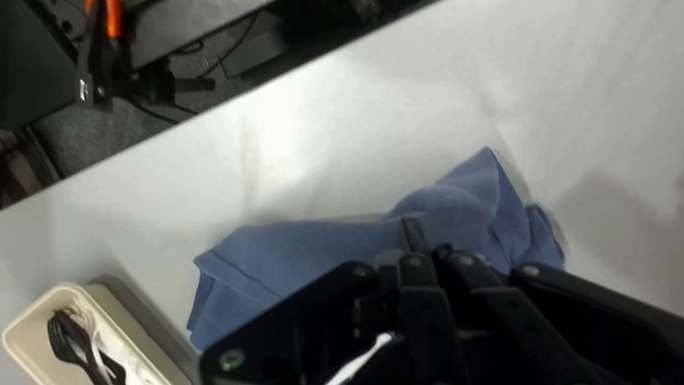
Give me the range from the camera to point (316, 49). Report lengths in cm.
Its depth is about 103.0 cm.
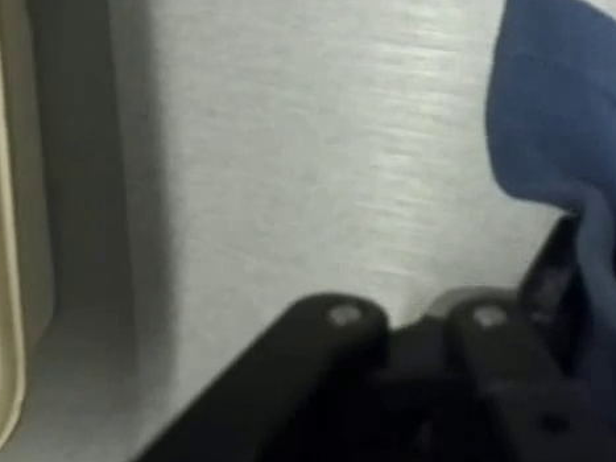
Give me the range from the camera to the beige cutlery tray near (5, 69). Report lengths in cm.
Its depth is about 23.2 cm.
